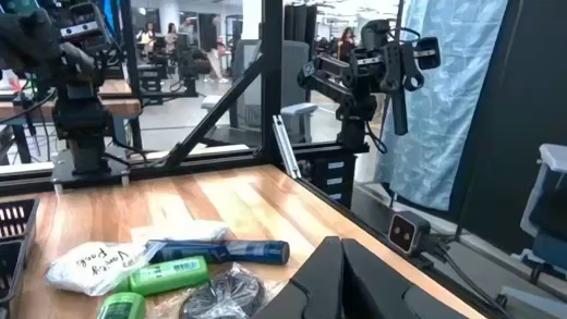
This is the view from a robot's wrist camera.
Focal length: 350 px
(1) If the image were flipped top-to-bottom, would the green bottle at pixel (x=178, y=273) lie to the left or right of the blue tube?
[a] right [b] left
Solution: [b] left
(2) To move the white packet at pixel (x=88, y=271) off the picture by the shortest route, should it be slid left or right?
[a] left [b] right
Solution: [a] left
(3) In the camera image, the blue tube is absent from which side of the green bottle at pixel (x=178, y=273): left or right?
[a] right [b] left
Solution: [b] left
